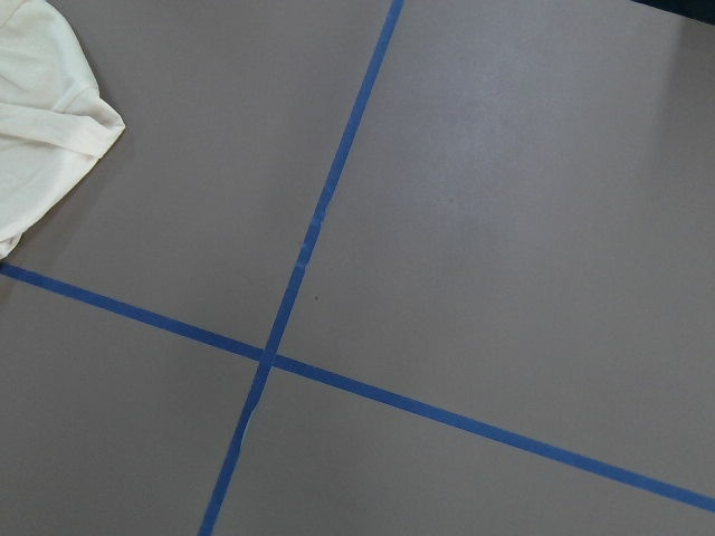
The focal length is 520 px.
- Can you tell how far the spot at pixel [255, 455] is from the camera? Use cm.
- approx. 39.5 cm
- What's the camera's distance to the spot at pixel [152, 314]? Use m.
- approx. 0.413 m
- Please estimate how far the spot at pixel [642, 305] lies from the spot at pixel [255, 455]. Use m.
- approx. 0.329 m
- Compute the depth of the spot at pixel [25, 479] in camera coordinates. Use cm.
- approx. 39.0 cm
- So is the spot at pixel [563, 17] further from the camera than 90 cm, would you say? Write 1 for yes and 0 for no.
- 0
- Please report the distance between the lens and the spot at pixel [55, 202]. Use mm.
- approx. 419 mm
